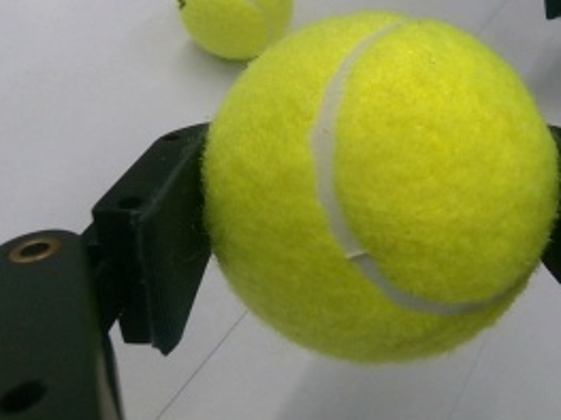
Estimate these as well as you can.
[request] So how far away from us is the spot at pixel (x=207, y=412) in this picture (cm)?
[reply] 18.1
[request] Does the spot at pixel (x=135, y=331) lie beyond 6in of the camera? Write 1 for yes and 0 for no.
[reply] 0
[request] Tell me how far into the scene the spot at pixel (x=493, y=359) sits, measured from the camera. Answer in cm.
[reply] 19.1
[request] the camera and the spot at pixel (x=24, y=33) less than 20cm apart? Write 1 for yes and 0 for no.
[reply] 0
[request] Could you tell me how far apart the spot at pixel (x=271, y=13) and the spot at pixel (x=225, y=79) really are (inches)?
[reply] 1.9
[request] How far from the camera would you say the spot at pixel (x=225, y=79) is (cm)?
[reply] 28.0
